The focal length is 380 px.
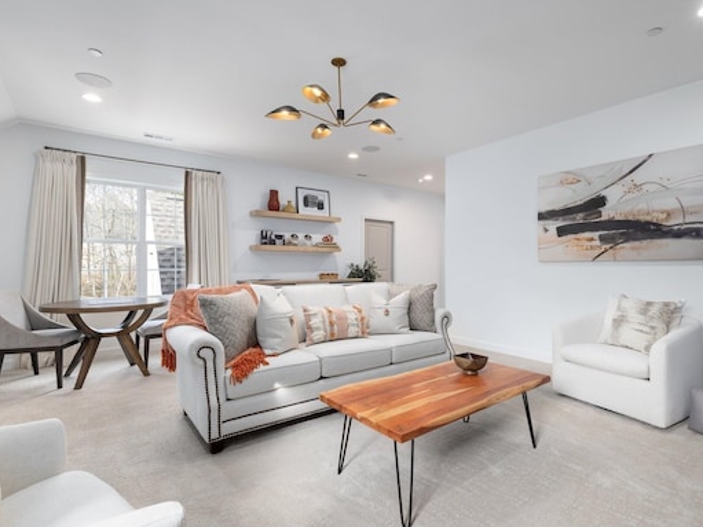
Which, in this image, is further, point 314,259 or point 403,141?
point 314,259

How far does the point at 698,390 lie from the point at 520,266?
7.15 ft

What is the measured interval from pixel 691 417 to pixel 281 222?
523 cm

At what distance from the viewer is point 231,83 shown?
130 inches

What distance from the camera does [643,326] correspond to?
2.82 m

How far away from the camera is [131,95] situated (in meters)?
3.62

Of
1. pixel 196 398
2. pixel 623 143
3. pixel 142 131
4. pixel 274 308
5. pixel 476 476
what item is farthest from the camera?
pixel 142 131

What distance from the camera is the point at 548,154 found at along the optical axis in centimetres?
413

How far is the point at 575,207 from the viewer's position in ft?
12.6

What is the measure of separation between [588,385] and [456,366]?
3.87ft

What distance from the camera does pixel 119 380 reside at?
3.75m

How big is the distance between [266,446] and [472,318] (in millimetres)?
3410

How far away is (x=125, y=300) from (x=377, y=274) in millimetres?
4121

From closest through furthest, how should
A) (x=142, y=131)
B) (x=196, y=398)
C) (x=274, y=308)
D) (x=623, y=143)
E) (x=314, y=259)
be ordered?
(x=196, y=398) < (x=274, y=308) < (x=623, y=143) < (x=142, y=131) < (x=314, y=259)

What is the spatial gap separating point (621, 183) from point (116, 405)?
191 inches

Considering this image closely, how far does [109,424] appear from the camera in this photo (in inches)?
108

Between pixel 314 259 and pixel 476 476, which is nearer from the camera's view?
pixel 476 476

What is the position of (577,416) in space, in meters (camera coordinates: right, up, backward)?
(1.65, -1.11, -2.67)

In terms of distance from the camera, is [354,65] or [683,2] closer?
[683,2]

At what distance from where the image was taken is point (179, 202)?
5.34m

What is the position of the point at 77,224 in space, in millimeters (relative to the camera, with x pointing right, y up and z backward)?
(-3128, 445, -4549)

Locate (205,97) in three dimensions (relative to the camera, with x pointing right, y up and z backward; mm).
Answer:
(-1338, 1544, -3597)

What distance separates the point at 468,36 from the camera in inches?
101
